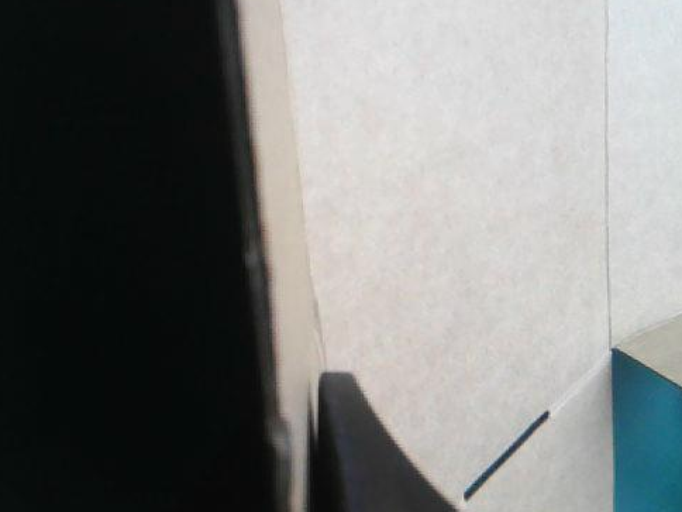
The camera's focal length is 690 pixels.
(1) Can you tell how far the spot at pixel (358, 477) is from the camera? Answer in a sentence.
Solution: Seen from the camera, the spot at pixel (358, 477) lies at a depth of 8.4 cm.
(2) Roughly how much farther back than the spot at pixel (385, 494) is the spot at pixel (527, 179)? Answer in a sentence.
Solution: The spot at pixel (527, 179) is farther from the camera than the spot at pixel (385, 494) by 17.7 cm.
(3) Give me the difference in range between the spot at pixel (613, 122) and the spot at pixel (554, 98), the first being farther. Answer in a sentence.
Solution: Depth-wise, the spot at pixel (613, 122) exceeds the spot at pixel (554, 98) by 4.0 cm.
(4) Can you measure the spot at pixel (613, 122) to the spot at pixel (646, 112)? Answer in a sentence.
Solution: The straight-line distance between the spot at pixel (613, 122) and the spot at pixel (646, 112) is 3.3 cm.
